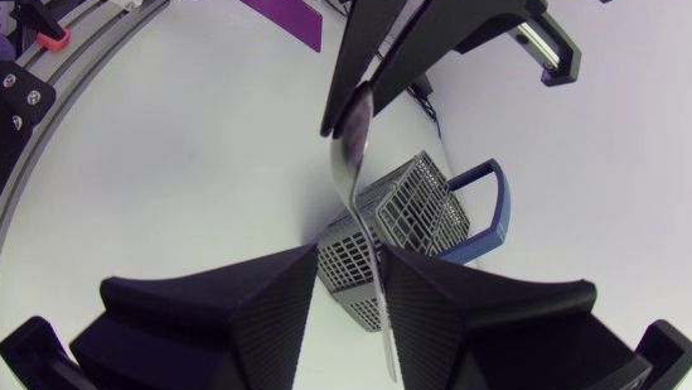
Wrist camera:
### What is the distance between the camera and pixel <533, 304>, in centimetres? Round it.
4cm or so.

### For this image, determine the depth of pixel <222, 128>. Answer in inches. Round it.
Roughly 13in.

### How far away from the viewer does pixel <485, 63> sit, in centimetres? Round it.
91cm or so.

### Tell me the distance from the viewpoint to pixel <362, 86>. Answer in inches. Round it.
Around 3in.

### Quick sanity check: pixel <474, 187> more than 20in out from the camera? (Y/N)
Y.

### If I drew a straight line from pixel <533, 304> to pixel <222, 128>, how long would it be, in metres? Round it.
~0.35m

